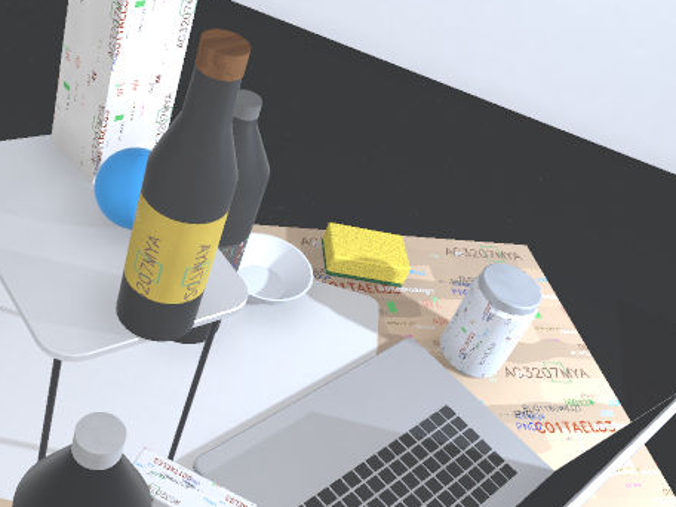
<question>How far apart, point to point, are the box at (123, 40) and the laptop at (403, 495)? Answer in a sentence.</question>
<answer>The distance is about 54.8 cm.</answer>
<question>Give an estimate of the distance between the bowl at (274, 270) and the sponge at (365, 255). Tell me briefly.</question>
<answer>approx 12.6 cm</answer>
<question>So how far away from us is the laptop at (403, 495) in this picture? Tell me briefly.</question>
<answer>90.7 cm.</answer>
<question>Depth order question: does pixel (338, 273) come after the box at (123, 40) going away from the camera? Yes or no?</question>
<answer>Yes.</answer>
